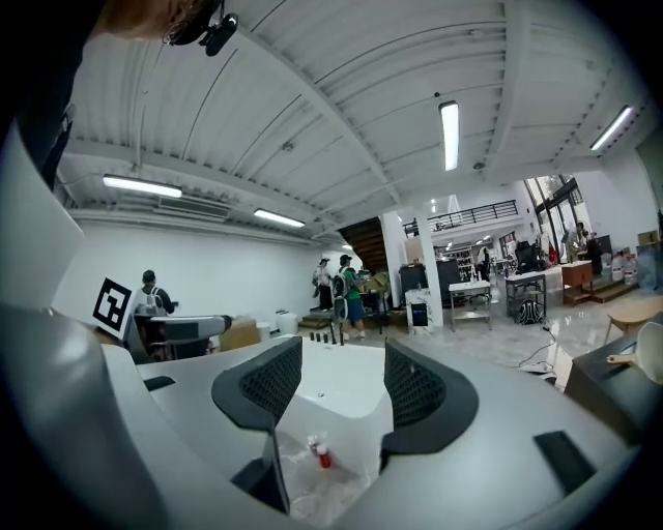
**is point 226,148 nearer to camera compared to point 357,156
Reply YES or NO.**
YES

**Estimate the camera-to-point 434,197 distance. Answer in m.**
About 2.84 metres.

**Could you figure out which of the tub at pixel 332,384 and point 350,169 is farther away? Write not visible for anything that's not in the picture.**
That's point 350,169.

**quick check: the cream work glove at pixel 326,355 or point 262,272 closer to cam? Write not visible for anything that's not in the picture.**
not visible

